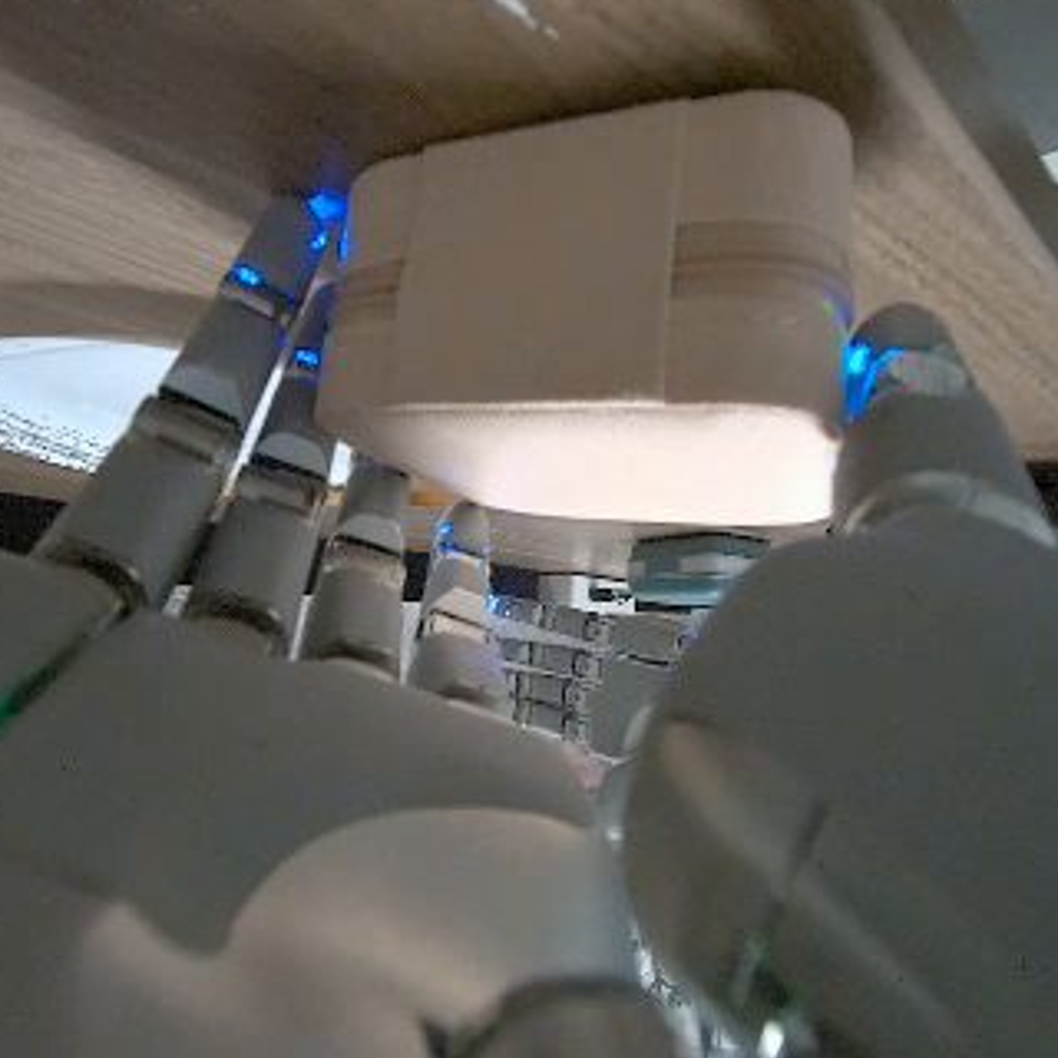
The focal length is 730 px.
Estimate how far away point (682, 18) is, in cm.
10.7
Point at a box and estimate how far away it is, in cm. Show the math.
Pixel: (586, 302)
Endpoints: (335, 310), (851, 310)
Apparent span = 851 − 335 = 516 px
Actual span ≈ 8.1 cm
Depth = focal length × actual span ÷ apparent span = 730 × 8.1 ÷ 516 = 11.5 cm
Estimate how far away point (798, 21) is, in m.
0.106
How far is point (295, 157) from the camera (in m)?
0.144
